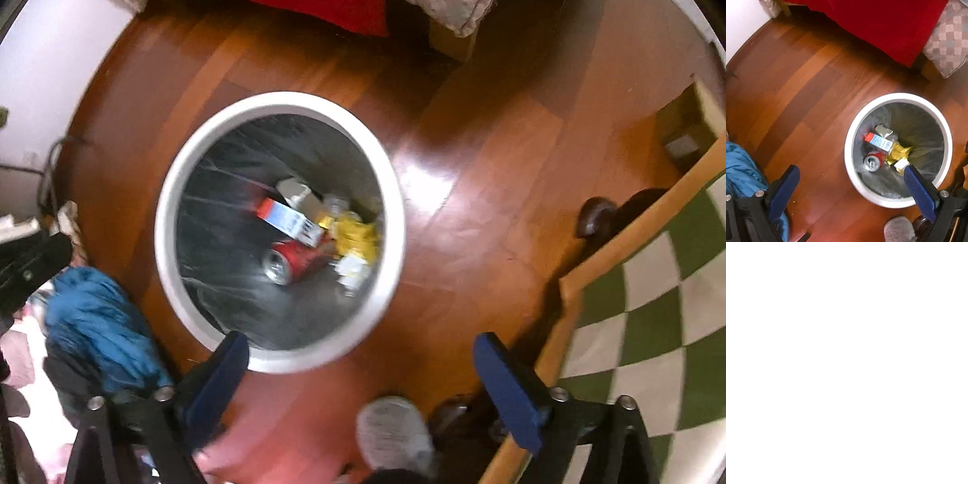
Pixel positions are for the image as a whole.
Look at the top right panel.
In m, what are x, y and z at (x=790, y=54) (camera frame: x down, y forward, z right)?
(-0.421, 0.686, -0.357)

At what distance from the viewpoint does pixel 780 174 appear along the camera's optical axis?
20.09 inches

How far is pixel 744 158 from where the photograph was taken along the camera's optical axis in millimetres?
439

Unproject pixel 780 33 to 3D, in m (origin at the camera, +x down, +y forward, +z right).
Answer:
(-0.700, 0.775, -0.533)

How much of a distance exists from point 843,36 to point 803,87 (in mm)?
397

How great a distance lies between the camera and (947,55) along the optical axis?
28.9cm

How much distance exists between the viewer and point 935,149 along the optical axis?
0.873ft

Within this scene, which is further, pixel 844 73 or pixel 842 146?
pixel 844 73

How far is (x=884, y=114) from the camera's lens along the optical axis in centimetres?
31.8

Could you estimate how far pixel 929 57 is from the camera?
1.185 ft

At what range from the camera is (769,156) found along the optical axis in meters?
0.537

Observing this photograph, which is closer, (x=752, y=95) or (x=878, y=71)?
(x=878, y=71)

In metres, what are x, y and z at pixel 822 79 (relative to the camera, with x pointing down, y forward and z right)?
(-0.203, 0.603, -0.119)

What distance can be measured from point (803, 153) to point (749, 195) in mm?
307

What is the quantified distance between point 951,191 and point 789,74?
1.018 meters

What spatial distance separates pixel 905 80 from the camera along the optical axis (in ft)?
1.810

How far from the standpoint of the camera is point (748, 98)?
648mm

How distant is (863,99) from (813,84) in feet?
0.819

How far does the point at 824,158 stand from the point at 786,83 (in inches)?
17.27

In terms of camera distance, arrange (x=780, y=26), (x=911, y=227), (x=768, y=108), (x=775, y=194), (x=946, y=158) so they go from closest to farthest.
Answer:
(x=775, y=194), (x=946, y=158), (x=911, y=227), (x=768, y=108), (x=780, y=26)

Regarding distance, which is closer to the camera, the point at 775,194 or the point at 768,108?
the point at 775,194

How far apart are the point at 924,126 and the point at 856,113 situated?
0.299m

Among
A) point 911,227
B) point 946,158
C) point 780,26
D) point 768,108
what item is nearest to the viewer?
point 946,158
